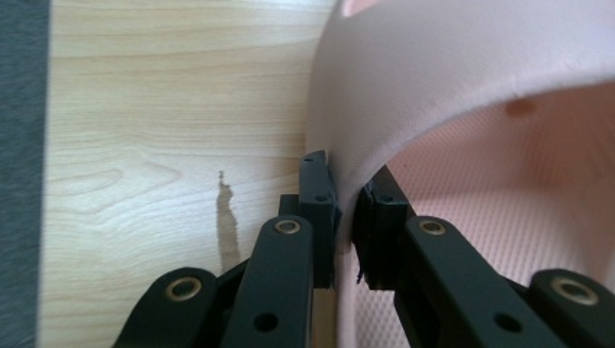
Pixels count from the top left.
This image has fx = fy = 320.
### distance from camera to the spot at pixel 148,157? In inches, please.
5.9 in

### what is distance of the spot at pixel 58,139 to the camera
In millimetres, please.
141 mm

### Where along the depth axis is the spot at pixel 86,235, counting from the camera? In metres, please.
0.134 m

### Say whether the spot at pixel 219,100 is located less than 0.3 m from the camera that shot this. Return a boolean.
true

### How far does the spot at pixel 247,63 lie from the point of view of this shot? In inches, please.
7.1 in

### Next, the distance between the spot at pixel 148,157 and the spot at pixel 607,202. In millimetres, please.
237 mm

